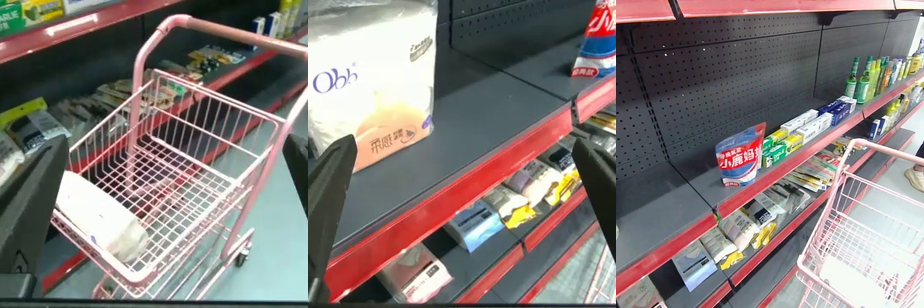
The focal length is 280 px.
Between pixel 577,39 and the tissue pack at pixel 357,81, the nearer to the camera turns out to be the tissue pack at pixel 357,81.
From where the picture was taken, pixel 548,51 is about 24.4 inches away.
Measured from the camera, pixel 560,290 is 45.6 inches away.
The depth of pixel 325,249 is 3.7 inches.
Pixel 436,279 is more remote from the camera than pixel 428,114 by 10.7 inches.
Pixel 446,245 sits 28.8 inches from the camera.
